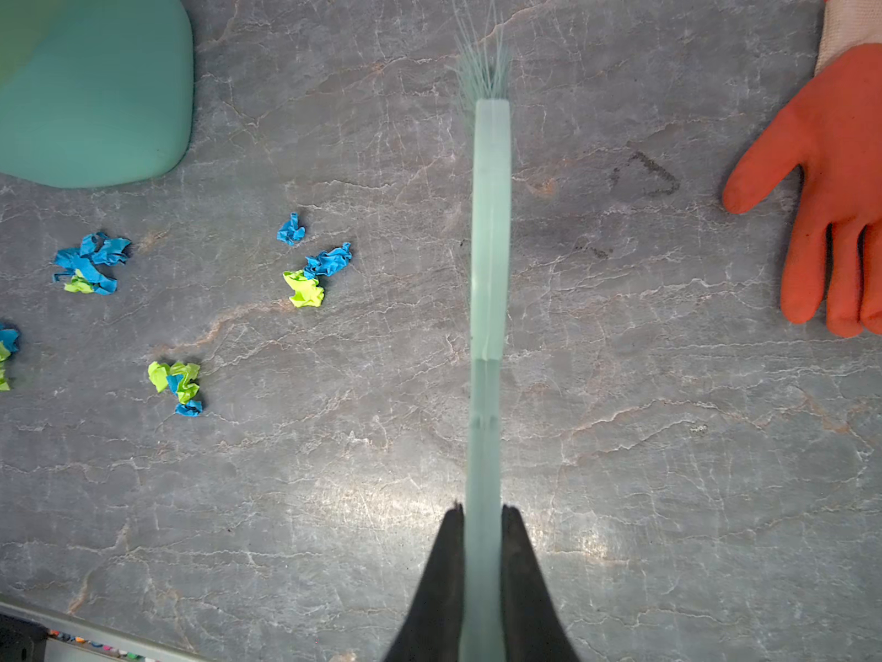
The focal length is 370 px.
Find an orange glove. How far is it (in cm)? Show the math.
Location: (864, 127)
Endpoints: (831, 62), (844, 336)
Apparent size = sqrt((844 - 831)**2 + (336 - 62)**2) = 274 px
True size ~ 17.2 cm
Distance = focal length * true size / apparent size = 370 * 17.2 / 274 = 23.2 cm
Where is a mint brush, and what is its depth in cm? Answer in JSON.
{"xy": [485, 534], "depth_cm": 7.9}
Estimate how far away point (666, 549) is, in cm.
26.6
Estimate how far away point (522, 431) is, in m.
0.29
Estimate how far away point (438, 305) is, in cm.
30.5
